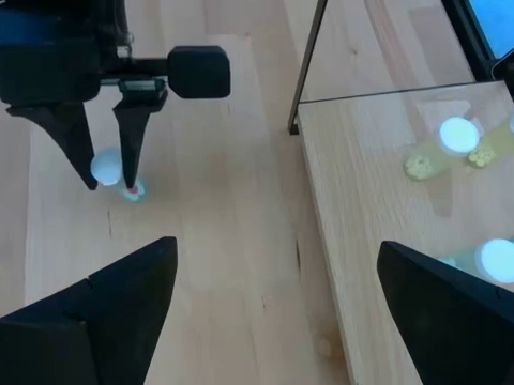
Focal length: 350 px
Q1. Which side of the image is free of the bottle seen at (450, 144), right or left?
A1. left

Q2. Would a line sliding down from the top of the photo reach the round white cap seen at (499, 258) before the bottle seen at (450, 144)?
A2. no

